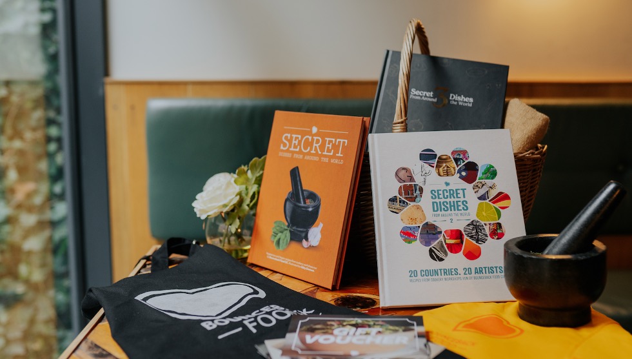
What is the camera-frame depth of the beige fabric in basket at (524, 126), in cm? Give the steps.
Edges: (516, 98), (516, 154)
Real span across the line of sight ≈ 10.8 cm
Span in the image = 154 − 98 = 56 px
Focal length ≈ 480 px
Distance from the camera = focal length × real span ÷ span in the image = 480 × 10.8 ÷ 56 = 92.6 cm
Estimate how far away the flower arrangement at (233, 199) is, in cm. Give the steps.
Edges: (260, 157), (222, 244)
Real span across the line of sight ≈ 19.1 cm
Span in the image = √((260 − 222)² + (244 − 157)²) = 95 px
Distance from the camera = focal length × real span ÷ span in the image = 480 × 19.1 ÷ 95 = 96.5 cm
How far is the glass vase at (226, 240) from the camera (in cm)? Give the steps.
Edges: (203, 227), (253, 227)
Real span across the line of sight ≈ 10.5 cm
Span in the image = 253 − 203 = 50 px
Distance from the camera = focal length × real span ÷ span in the image = 480 × 10.5 ÷ 50 = 100.8 cm
